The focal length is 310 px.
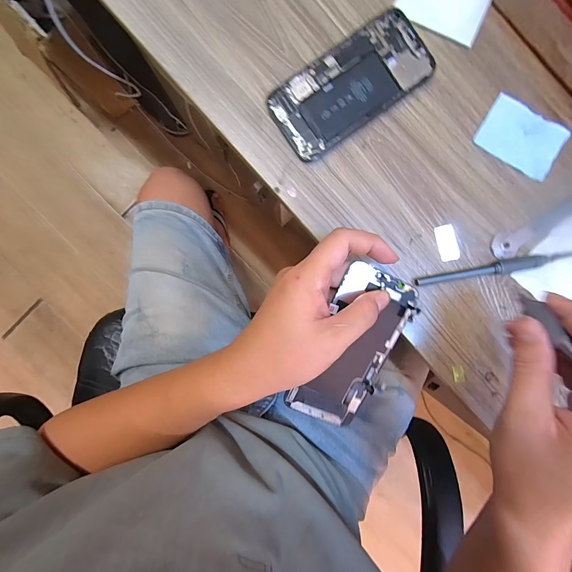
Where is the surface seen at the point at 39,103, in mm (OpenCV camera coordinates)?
(-813, -600, 1039)

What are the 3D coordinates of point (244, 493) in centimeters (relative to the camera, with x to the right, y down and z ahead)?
(-3.7, 18.3, 26.5)

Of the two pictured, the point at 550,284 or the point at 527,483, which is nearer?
the point at 527,483

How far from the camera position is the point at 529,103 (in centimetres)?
28.4

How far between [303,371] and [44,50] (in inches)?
37.77

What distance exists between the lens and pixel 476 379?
28.5 cm

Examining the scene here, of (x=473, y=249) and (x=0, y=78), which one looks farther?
(x=0, y=78)

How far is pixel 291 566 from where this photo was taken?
0.230m

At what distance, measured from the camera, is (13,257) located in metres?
1.020

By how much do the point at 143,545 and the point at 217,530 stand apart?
5.6 cm

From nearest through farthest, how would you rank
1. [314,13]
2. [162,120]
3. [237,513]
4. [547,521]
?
[547,521]
[237,513]
[314,13]
[162,120]

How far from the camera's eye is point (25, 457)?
0.800 ft

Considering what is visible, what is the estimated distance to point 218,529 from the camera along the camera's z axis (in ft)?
0.753

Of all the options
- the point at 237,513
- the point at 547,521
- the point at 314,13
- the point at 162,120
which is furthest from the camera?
the point at 162,120

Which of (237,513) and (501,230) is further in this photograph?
(501,230)

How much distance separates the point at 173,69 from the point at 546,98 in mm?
343

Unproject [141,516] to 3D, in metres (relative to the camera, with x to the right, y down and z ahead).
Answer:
(-0.097, 0.155, 0.203)

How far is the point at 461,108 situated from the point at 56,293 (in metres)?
1.200

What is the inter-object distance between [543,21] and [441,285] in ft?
0.787

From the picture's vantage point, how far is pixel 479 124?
0.284 meters

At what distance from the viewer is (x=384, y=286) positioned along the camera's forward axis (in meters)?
0.256

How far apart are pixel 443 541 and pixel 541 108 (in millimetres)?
500

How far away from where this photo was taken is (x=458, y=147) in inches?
11.25
